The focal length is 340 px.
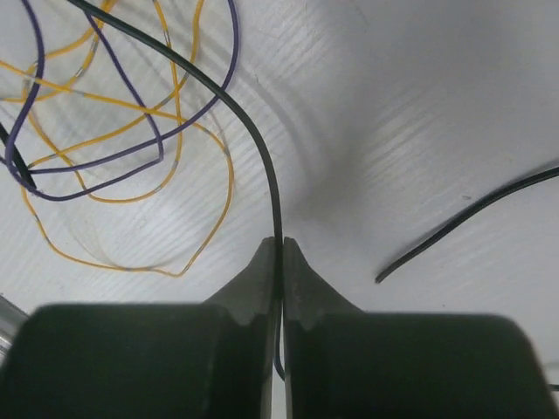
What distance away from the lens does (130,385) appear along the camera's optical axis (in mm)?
30

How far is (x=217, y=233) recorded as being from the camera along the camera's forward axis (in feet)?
0.565

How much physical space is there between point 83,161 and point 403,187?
0.496 feet

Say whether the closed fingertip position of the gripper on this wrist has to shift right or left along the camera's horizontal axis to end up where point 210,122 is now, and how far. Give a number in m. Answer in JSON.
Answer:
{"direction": "left", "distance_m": 0.029}

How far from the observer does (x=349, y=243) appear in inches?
6.41

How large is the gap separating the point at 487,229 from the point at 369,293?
0.063m

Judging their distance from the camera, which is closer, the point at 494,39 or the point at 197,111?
the point at 494,39

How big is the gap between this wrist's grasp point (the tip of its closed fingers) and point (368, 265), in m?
0.048

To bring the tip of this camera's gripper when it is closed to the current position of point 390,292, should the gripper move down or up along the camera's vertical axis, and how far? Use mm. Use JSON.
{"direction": "down", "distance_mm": 22}

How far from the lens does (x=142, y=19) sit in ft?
0.433

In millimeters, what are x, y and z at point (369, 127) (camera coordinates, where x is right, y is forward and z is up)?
(36, 137, 35)

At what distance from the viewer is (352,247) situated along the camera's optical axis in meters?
0.163

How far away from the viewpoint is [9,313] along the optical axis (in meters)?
0.231

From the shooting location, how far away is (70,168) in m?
0.167

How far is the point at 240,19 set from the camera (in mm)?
127

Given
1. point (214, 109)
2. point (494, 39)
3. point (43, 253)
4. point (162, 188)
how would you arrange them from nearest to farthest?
point (494, 39)
point (214, 109)
point (162, 188)
point (43, 253)

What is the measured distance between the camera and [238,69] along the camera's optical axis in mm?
135

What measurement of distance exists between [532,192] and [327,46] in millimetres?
102

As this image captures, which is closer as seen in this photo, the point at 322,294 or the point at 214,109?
the point at 322,294

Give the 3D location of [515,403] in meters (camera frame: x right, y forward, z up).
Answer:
(0.020, 0.029, -0.016)

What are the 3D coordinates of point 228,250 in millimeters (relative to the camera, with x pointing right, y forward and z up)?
(-27, 176, -19)

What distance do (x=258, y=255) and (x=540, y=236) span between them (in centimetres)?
12.2

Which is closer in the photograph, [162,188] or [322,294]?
[322,294]

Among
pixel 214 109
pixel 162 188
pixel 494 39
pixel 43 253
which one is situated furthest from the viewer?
pixel 43 253

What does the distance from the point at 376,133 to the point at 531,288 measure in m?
0.106

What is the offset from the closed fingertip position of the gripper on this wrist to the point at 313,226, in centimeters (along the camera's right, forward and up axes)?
(1.7, 1.2, 1.2)

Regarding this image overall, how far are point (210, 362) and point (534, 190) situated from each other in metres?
0.154
